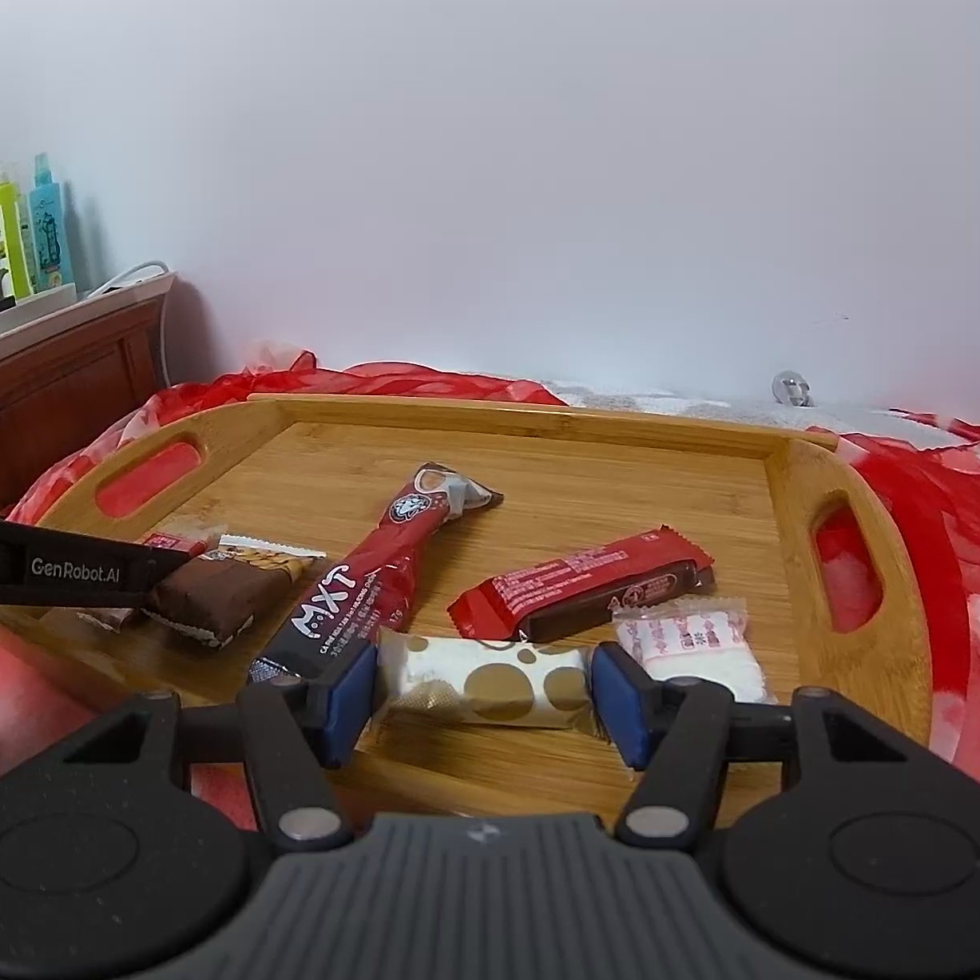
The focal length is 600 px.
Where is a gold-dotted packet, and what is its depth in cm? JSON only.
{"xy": [450, 679], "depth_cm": 13.6}
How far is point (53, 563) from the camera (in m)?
0.13
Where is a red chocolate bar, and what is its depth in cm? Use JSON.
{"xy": [553, 600], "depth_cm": 18.3}
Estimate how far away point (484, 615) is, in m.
0.19
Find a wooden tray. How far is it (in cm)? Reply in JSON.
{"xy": [299, 470], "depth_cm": 31.5}
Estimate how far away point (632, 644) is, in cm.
16.8
